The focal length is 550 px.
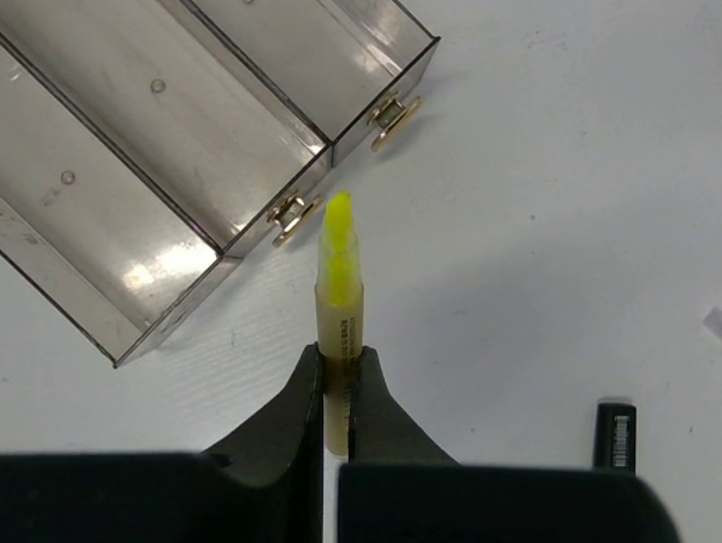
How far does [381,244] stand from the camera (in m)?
0.347

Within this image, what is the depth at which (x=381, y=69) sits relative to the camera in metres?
0.346

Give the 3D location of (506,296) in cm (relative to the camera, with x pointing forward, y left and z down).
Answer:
(35.1, -9.4, 1.6)

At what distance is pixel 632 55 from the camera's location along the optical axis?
355 millimetres

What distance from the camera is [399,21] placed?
0.305 metres

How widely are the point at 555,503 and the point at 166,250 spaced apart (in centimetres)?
33.4

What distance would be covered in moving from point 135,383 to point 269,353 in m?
0.085

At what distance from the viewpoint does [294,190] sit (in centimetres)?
30.2

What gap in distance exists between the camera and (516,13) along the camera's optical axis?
35.1 cm

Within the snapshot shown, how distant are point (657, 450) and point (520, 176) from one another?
0.204 m

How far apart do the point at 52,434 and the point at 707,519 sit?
0.433 m

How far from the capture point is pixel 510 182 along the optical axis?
351 millimetres

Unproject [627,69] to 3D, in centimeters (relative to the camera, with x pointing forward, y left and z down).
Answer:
(35.5, -17.4, -13.1)

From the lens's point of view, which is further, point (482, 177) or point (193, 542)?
point (482, 177)

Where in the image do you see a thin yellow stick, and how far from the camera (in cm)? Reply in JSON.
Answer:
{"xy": [338, 267], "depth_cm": 11.3}

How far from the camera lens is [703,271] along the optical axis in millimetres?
357

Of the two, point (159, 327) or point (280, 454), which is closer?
point (280, 454)

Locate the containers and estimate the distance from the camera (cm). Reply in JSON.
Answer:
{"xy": [105, 106], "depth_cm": 33.7}

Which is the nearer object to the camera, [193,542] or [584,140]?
[193,542]
